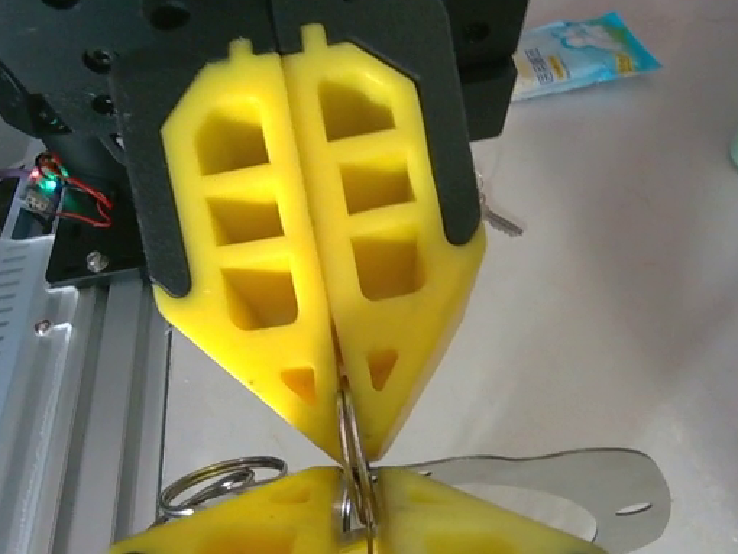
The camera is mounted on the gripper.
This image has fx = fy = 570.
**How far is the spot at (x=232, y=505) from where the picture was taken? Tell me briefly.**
2.9 inches or so.

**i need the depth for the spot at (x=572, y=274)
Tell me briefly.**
Depth: 12.9 inches.

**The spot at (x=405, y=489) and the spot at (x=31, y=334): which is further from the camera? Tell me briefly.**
The farther one is the spot at (x=31, y=334).

